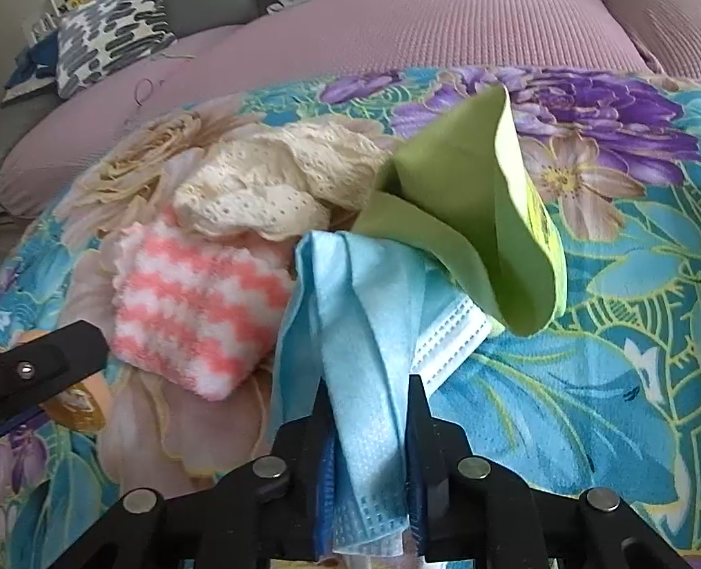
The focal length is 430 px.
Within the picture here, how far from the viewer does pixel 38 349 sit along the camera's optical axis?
0.10 meters

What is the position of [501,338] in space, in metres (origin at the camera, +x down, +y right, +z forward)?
(0.021, 0.057, 0.152)

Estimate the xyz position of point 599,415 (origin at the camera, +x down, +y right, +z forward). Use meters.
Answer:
(0.045, 0.083, 0.120)

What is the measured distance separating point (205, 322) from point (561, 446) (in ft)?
0.46

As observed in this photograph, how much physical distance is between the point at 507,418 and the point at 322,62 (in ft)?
1.34

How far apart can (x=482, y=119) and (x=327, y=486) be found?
11.4cm

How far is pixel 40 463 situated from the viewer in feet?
0.57

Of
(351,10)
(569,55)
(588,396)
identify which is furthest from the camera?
(351,10)

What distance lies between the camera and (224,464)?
0.15 metres

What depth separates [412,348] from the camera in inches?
4.27

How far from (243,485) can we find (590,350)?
125 mm

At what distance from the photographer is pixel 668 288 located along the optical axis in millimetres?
138

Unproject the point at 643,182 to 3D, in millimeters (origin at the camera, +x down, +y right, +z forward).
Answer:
(-52, 150, 176)

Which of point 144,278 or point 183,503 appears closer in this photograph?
point 183,503

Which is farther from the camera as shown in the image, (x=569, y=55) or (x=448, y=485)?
(x=569, y=55)

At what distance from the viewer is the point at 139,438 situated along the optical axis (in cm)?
17.4

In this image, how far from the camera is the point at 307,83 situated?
382mm

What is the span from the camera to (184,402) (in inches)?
7.11

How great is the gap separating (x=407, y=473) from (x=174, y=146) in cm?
36.6

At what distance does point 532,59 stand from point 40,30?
208.8cm

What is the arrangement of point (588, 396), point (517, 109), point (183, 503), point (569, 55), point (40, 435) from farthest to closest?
point (569, 55) → point (517, 109) → point (40, 435) → point (588, 396) → point (183, 503)

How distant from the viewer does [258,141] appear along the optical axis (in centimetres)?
19.8

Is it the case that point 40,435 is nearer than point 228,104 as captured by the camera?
Yes
